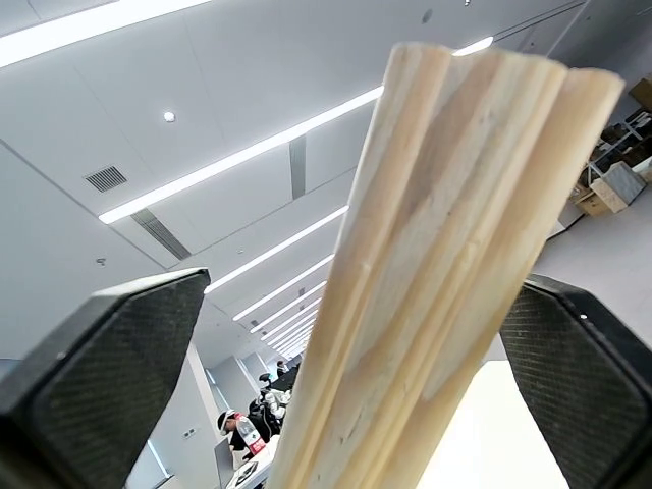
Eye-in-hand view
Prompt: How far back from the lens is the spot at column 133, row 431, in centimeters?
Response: 7.6 cm

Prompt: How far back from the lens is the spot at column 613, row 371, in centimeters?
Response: 5.2 cm

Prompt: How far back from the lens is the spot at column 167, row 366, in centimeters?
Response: 8.1 cm

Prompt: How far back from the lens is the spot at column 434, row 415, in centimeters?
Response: 7.9 cm

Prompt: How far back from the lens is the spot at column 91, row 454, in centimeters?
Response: 6.4 cm

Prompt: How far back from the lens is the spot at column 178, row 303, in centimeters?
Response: 8.6 cm

